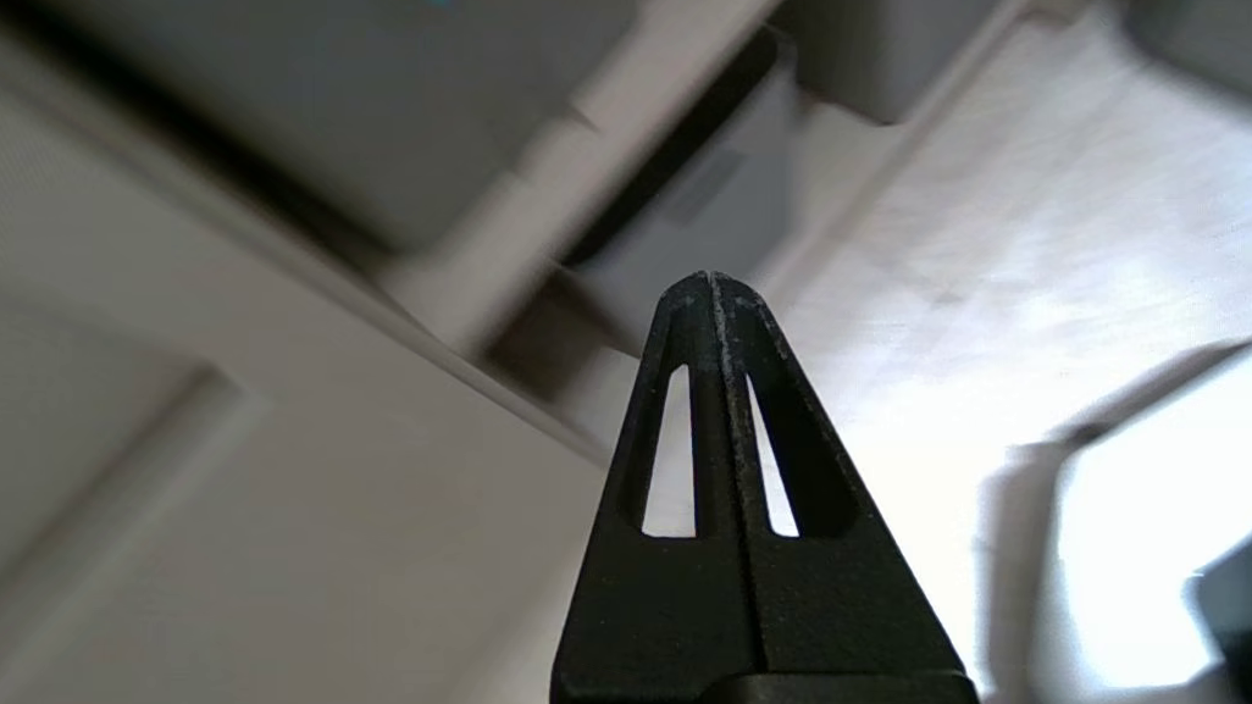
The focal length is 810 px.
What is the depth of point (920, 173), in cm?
92.7
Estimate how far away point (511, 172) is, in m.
0.519
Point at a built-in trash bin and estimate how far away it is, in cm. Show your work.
Pixel: (696, 219)
Edge pixels: (611, 321), (795, 104)
Size in the image = √((795 − 611)² + (321 − 104)²) = 285 px
Real size ≈ 24.6 cm
Distance from the camera = focal length × real size ÷ size in the image = 810 × 24.6 ÷ 285 = 69.9 cm
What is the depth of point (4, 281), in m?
0.261
